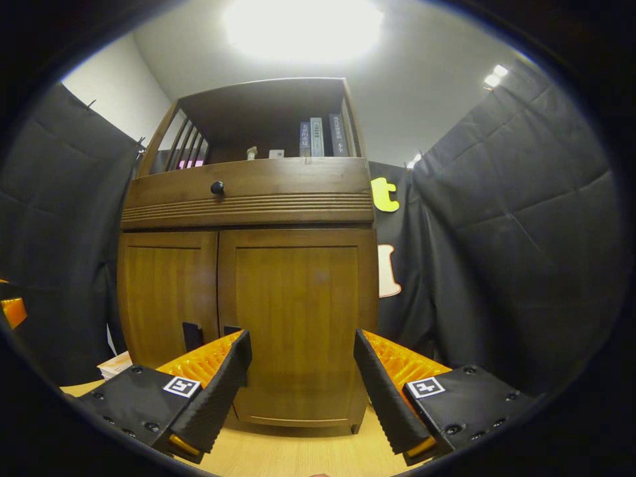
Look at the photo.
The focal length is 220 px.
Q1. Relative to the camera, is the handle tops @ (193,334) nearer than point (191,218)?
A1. Yep.

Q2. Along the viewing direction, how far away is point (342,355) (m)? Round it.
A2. ~0.32 m.

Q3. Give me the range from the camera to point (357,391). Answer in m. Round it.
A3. ~0.30 m.

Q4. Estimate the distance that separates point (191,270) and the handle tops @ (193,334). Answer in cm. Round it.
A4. ~14 cm.

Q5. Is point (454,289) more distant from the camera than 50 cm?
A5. Yep.

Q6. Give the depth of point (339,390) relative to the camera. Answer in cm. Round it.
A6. ~30 cm.

